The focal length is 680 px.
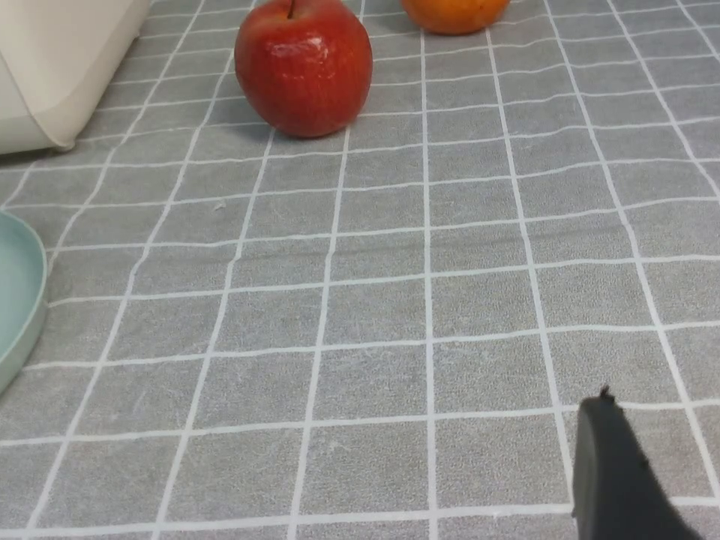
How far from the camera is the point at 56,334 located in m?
0.331

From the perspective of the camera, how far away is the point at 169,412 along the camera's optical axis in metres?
0.286

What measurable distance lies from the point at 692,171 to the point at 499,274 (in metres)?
0.128

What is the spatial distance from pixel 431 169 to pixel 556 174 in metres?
0.071

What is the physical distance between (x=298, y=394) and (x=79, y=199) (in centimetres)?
21.4

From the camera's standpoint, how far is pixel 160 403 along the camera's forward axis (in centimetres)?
29.0

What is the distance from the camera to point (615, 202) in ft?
1.121

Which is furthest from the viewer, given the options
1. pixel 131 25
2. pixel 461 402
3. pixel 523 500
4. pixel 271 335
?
pixel 131 25

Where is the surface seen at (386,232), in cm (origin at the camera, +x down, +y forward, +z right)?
(-2.0, 35.4, 1.4)

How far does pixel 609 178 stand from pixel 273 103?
19.5 centimetres

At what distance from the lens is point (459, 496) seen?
0.773 feet

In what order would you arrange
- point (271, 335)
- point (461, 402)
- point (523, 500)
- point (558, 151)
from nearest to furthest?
point (523, 500) < point (461, 402) < point (271, 335) < point (558, 151)

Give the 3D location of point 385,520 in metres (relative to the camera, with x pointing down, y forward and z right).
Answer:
(0.087, 0.235, 0.009)

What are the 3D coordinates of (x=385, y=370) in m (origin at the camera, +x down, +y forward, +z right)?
(0.042, 0.284, 0.011)

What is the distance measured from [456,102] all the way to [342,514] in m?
0.292

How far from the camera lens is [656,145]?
0.374 metres

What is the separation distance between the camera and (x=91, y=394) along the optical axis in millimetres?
301

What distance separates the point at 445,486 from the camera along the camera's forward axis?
0.240m

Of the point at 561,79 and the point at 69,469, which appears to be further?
the point at 561,79

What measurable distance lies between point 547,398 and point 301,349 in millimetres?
108

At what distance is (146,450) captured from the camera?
0.895ft

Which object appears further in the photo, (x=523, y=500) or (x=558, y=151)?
(x=558, y=151)

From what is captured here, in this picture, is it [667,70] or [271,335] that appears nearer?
[271,335]
